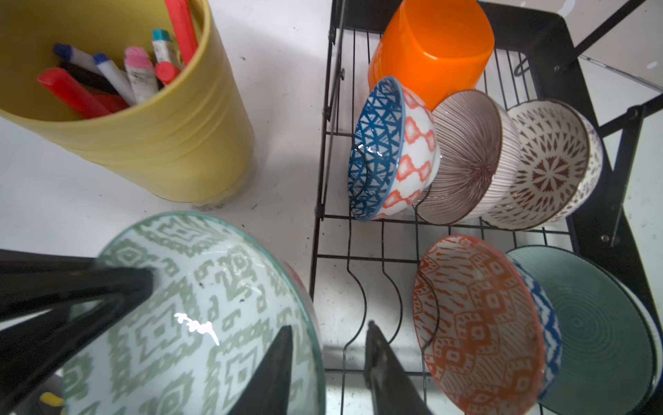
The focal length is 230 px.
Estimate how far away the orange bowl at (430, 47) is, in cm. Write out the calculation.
Physical size ~ 9.9 cm
Opposite edges: (384, 31), (485, 66)
Size in the image = sqrt((485 - 384)**2 + (66 - 31)**2) = 107 px
Distance = focal length * physical size / size in the image = 230 * 9.9 / 107 = 21.3 cm
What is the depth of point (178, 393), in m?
0.125
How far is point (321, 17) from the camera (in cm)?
34.1
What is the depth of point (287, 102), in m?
0.296
